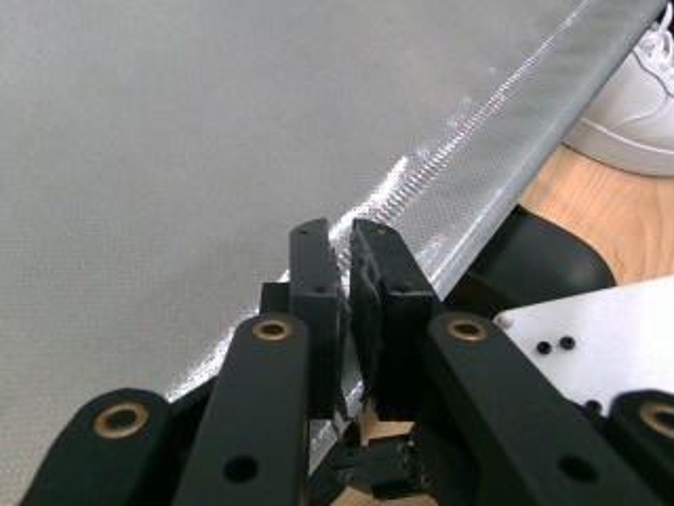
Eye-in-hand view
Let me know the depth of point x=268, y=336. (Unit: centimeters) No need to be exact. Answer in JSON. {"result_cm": 7}
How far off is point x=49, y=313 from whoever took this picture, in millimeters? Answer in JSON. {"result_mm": 118}
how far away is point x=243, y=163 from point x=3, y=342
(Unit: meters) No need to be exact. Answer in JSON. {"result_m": 0.10}
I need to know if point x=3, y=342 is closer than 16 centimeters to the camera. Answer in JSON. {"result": true}
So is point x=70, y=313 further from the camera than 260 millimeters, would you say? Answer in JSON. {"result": false}
